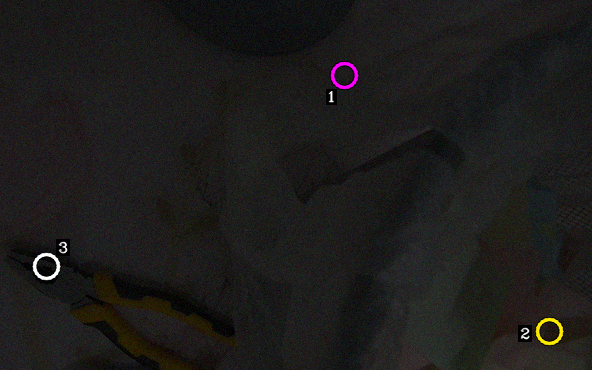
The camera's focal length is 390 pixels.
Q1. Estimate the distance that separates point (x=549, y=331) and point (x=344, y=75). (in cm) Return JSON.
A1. {"result_cm": 24.9}

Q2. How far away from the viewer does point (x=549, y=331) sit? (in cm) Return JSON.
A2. {"result_cm": 20.4}

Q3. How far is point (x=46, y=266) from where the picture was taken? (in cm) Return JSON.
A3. {"result_cm": 27.7}

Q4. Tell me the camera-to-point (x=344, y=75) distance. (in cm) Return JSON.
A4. {"result_cm": 35.9}

